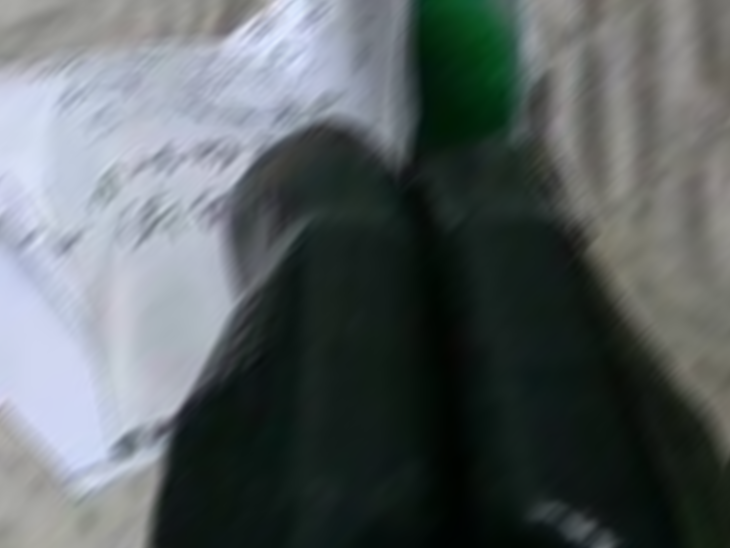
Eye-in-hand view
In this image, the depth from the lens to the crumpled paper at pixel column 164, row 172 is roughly 13.0 centimetres.
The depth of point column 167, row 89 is 13.9 centimetres.
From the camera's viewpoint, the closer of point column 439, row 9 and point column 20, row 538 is point column 439, row 9.
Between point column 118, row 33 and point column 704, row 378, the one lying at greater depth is point column 118, row 33.
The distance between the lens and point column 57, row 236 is 13.0 centimetres.
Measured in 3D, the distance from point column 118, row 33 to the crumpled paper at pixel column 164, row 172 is 46.6 centimetres.
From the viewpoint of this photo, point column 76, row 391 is 12.3 centimetres away.
